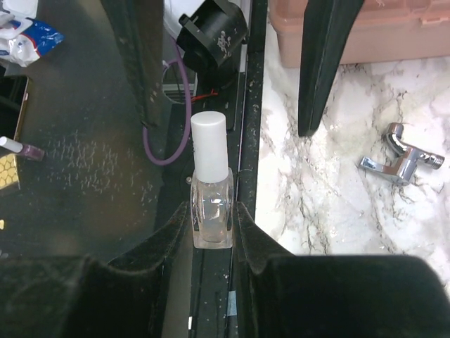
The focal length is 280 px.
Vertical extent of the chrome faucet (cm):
2.6
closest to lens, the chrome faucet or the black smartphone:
chrome faucet
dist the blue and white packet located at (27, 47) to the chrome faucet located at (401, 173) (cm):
68.0
